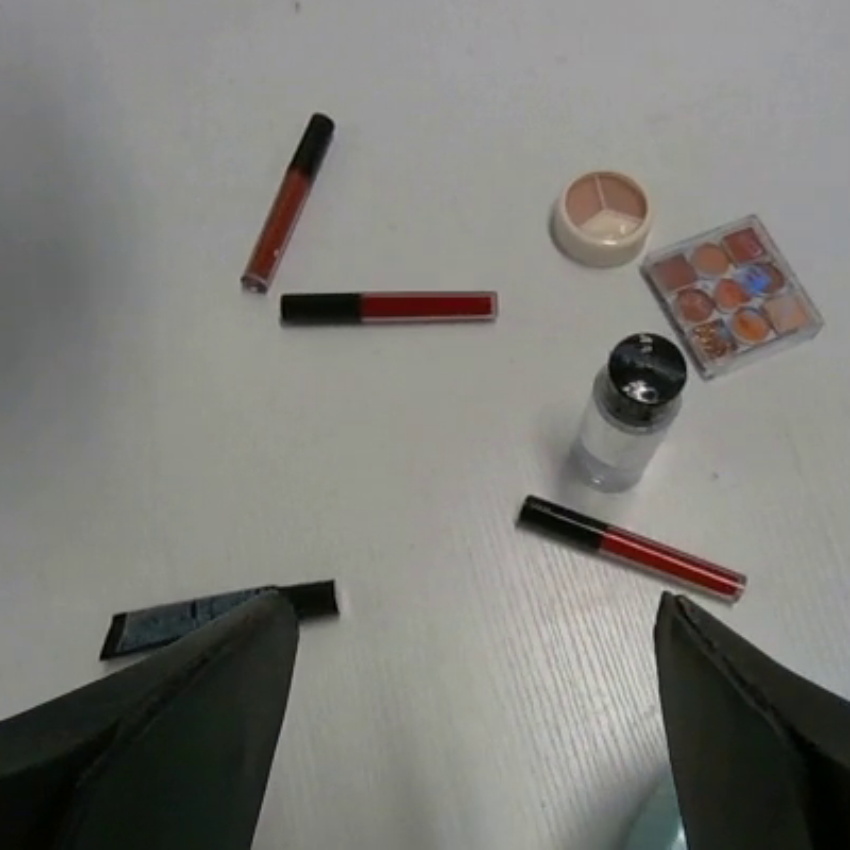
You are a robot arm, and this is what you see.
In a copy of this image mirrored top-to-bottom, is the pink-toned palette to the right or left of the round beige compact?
right
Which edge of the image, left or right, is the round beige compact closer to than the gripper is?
right
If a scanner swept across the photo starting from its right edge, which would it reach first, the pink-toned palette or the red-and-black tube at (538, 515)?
the pink-toned palette
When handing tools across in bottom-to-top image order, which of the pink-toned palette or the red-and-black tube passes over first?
the red-and-black tube
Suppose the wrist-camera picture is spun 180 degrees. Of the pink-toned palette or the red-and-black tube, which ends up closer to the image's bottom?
the pink-toned palette
